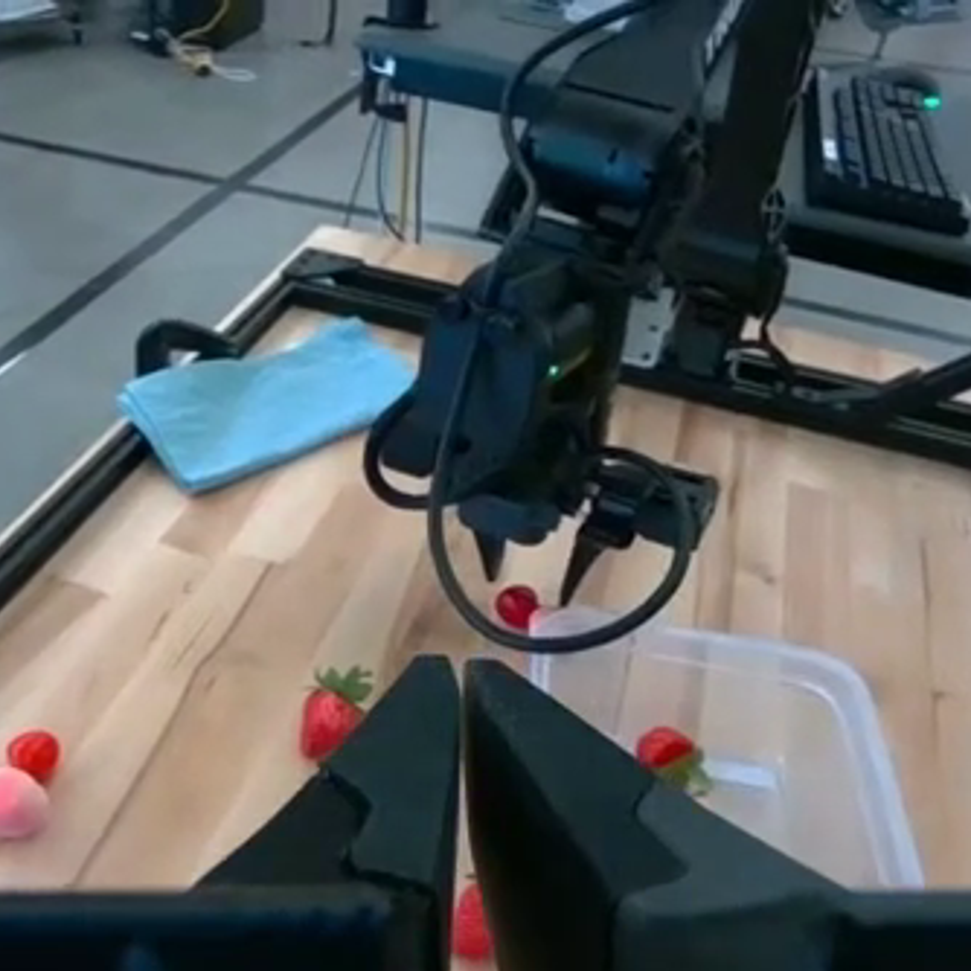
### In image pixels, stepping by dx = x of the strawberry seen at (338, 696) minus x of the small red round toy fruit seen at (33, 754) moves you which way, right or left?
Right

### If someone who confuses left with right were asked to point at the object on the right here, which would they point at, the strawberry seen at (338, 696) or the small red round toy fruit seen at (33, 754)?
The small red round toy fruit

